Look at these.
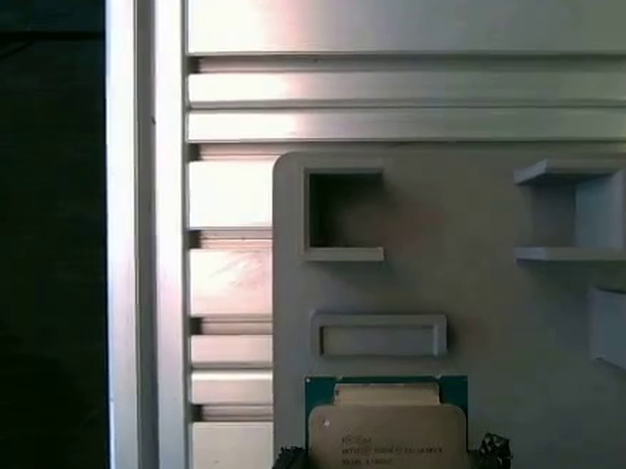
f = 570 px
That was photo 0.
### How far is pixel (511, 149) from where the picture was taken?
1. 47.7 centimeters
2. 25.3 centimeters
2. 25.3 centimeters

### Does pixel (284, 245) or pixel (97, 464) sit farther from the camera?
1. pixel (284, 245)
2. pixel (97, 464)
2. pixel (97, 464)

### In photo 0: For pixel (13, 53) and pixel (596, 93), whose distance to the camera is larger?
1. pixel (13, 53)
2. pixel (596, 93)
1. pixel (13, 53)

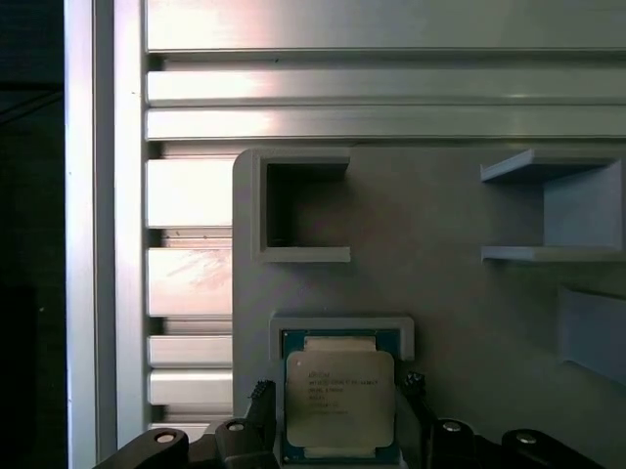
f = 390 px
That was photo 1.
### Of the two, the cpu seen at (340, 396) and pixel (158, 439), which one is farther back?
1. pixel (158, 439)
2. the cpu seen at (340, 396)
2. the cpu seen at (340, 396)

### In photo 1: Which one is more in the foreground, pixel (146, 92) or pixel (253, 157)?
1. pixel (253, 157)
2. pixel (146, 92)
1. pixel (253, 157)

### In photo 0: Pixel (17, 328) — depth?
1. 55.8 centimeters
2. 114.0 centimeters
2. 114.0 centimeters

